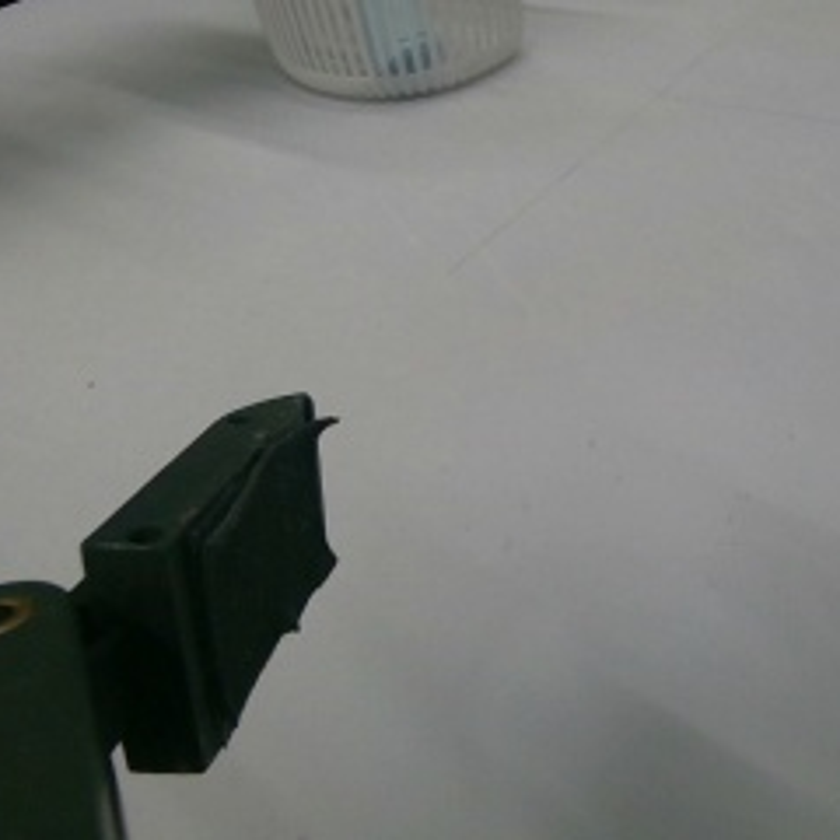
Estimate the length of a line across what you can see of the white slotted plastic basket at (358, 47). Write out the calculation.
Actual size ≈ 10.9 cm
Edge pixels: (274, 49), (516, 49)
Size in pixels = 516 - 274 = 242 px
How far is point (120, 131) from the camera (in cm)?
34.2
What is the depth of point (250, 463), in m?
0.081
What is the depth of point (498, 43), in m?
0.332
